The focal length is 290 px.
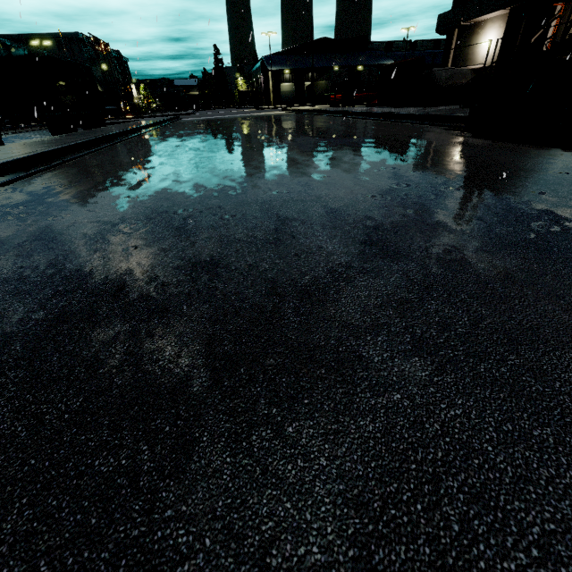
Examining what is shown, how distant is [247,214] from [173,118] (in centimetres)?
3026

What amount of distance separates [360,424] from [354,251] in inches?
52.9

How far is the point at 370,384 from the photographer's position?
1122 millimetres

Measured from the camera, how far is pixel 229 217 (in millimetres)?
2885

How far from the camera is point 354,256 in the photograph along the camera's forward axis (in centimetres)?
204

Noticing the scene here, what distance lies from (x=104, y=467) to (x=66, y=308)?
3.74ft

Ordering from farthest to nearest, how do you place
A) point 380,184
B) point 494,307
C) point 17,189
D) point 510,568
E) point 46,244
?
point 17,189, point 380,184, point 46,244, point 494,307, point 510,568

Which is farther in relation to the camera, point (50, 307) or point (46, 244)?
point (46, 244)

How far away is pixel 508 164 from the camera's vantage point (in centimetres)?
410

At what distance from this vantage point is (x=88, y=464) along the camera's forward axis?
93 centimetres

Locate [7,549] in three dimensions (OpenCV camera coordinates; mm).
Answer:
(-738, 697, 758)

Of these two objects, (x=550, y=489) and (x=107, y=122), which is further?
(x=107, y=122)

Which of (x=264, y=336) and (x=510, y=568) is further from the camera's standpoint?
(x=264, y=336)

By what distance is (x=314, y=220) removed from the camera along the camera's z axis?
8.80ft

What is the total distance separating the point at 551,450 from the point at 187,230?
8.82 feet

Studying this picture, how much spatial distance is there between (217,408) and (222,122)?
69.0 ft

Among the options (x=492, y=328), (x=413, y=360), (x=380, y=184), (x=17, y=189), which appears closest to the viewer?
(x=413, y=360)

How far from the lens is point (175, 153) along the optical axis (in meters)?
7.29

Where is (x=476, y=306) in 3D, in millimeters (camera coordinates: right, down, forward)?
(994, 105, 1489)

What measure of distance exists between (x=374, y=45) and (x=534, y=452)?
85.2 m

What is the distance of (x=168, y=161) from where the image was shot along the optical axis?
6230 mm

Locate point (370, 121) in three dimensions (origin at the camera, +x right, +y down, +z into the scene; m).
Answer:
(3.71, -7.23, 12.55)

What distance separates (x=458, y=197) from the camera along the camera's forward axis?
2.99 metres
